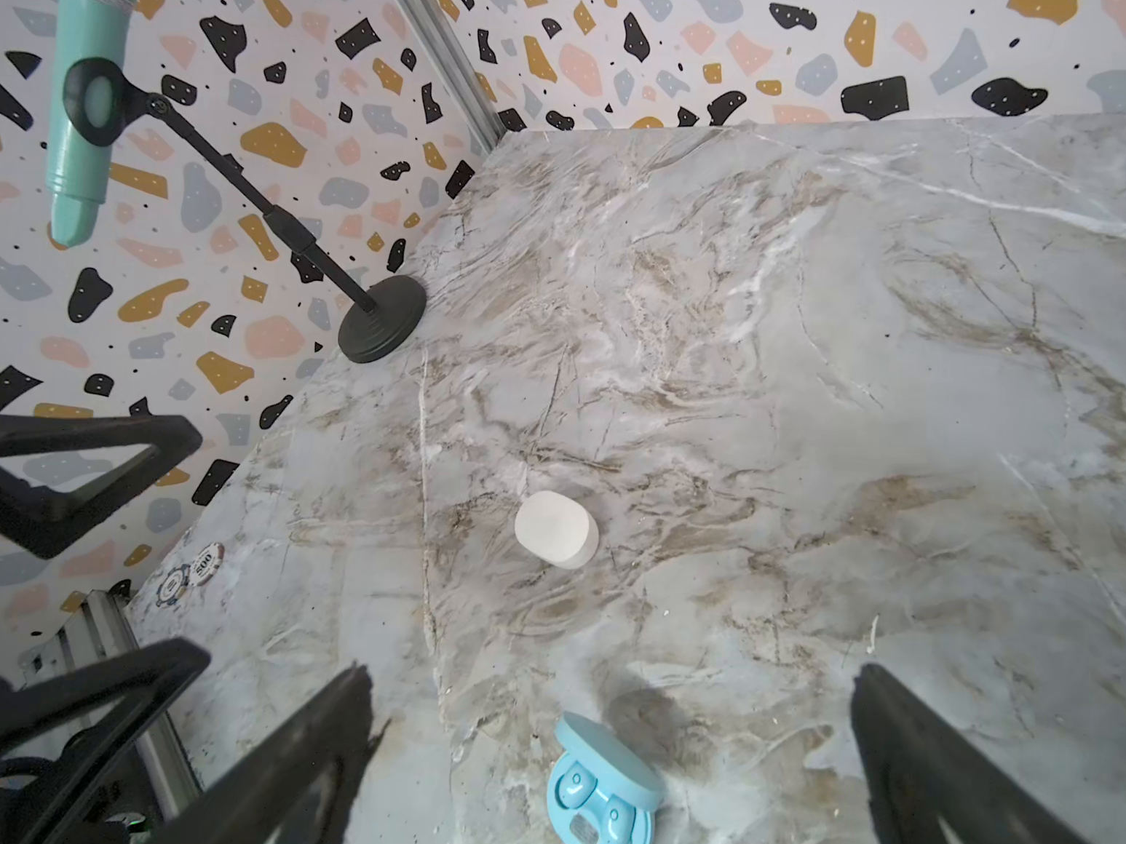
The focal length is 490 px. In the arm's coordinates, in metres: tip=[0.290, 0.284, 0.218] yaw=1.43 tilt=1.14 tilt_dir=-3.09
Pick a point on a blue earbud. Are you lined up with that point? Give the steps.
Blue earbud: at (572, 795)
Where the gripper would land, going straight down: (762, 762)
Gap right in the image ≈ -0.093 m
Gap up in the image ≈ -0.013 m
Image right, in the arm's axes = (cos(yaw), sin(yaw)) = (cos(1.43), sin(1.43)) = (0.140, 0.990)
Image up, in the arm's axes = (-sin(yaw), cos(yaw)) = (-0.990, 0.140)
Move = gap right · image right + gap up · image up = -0.093 · (0.140, 0.990) + (-0.013) · (-0.990, 0.140) = (0.000, -0.094) m
Goal = tip + move = (0.290, 0.284) + (0.000, -0.094) = (0.290, 0.190) m
Length of the move = √(0.000² + (-0.094)²) = 0.094 m
Lined up (within 0.02 m)? 0.094 ≥ 0.02, so no
